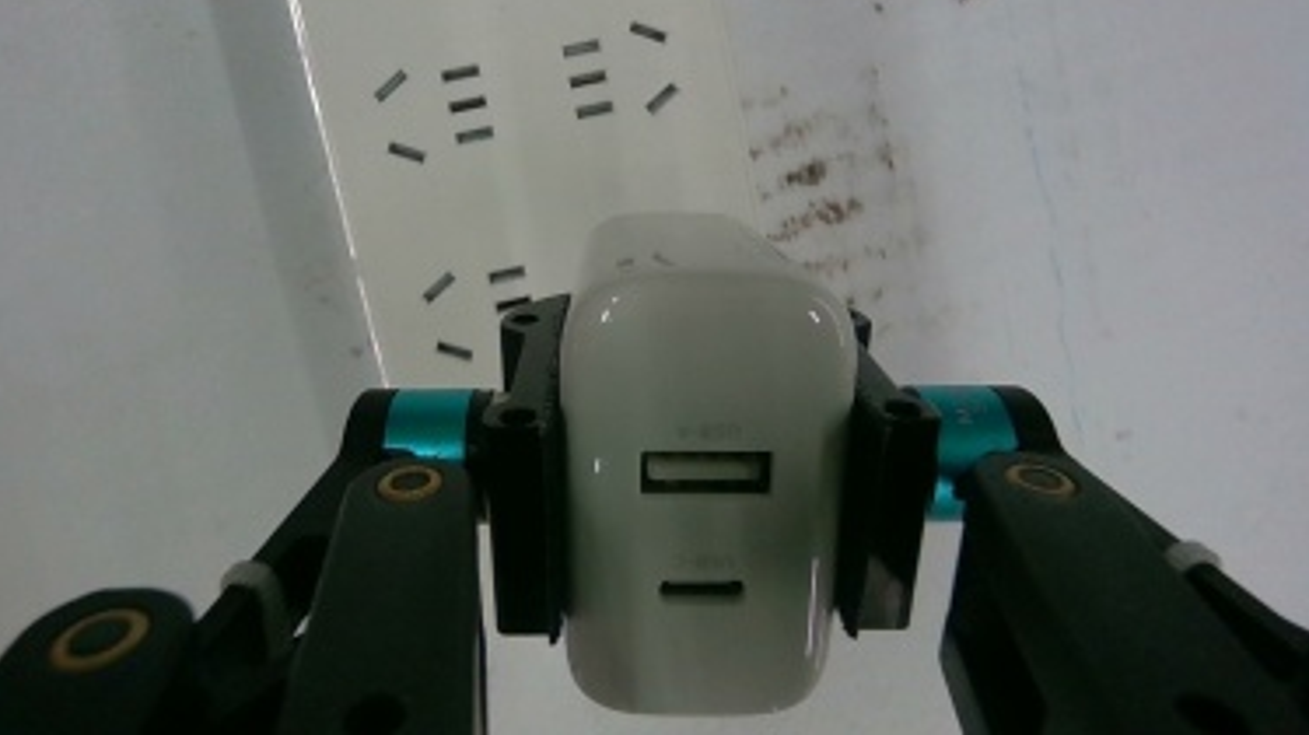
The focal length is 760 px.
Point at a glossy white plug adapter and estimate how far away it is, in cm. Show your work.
Pixel: (708, 341)
Edge pixels: (568, 463), (841, 463)
Size in the image = 841 - 568 = 273 px
Physical size ≈ 2.9 cm
Depth = focal length × physical size / size in the image = 760 × 2.9 / 273 = 8.1 cm
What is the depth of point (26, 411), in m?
0.184
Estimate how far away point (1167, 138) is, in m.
0.197
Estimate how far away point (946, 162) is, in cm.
19.3
